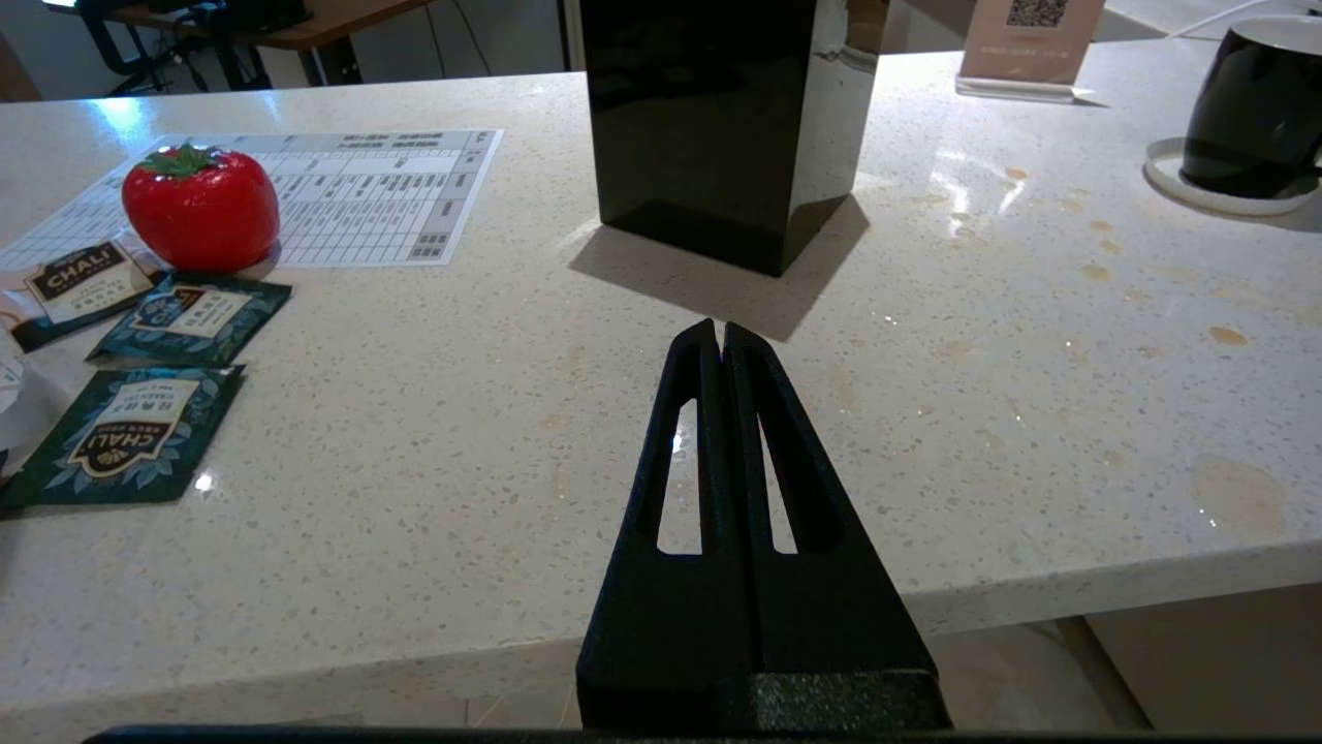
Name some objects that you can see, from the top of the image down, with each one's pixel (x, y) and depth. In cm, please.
black mug: [1255, 129], 44.6 cm
black box: [727, 130], 36.6 cm
white coaster: [1162, 167], 50.2 cm
white paper sheet: [391, 198], 49.8 cm
red tomato: [213, 210], 39.2 cm
green tea packet: [83, 287], 41.0 cm
green tea packet: [193, 319], 37.4 cm
green tea packet: [142, 435], 32.3 cm

